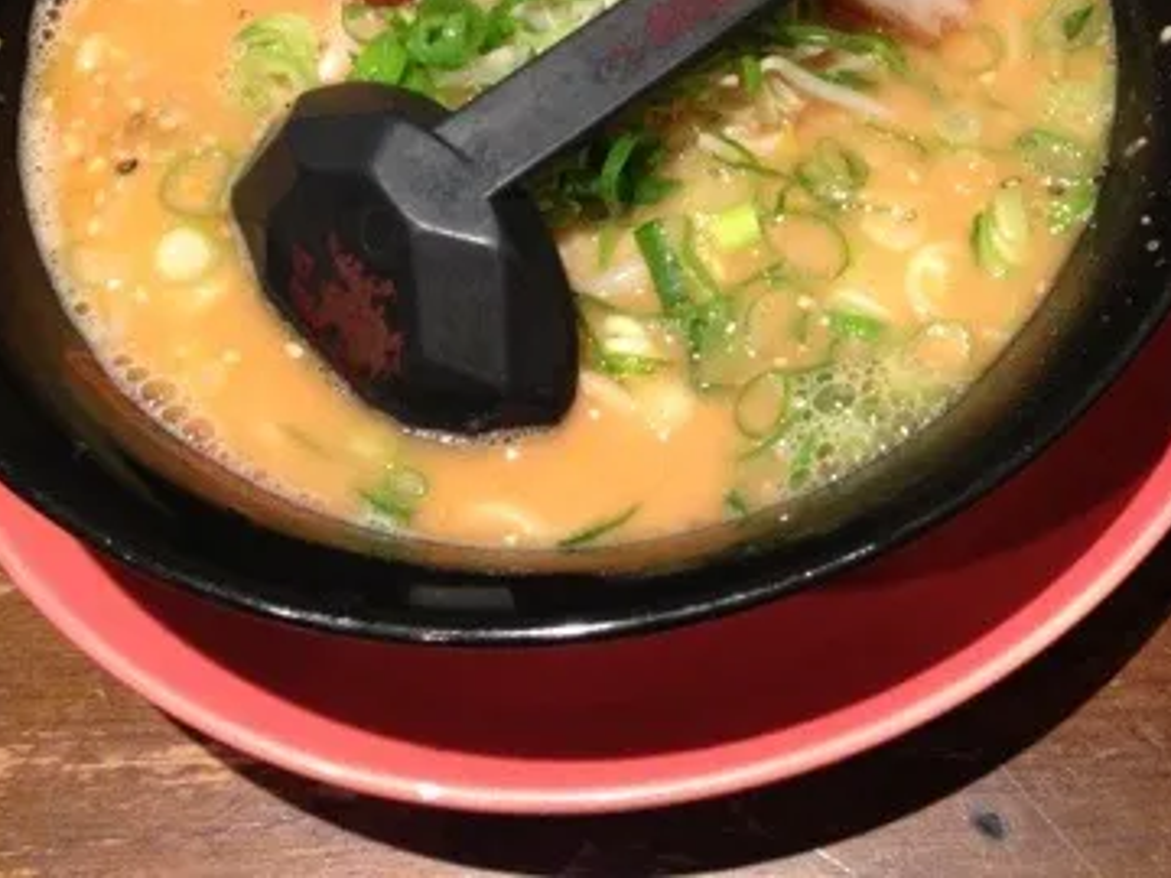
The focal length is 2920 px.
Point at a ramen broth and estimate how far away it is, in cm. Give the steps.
Pixel: (678, 239)
Edge pixels: (43, 14), (1088, 209)
Size in pixels = sqrt((1088 - 43)^2 + (209 - 14)^2) = 1063 px
Actual size: about 17.2 cm
Depth = focal length * actual size / size in pixels = 2920 * 17.2 / 1063 = 47.2 cm
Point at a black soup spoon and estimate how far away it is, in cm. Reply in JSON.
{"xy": [450, 186], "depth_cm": 43.0}
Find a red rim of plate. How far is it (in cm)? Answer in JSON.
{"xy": [723, 762], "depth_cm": 42.3}
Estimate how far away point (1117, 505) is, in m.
0.447
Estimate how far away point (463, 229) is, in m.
0.428
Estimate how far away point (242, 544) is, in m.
0.407
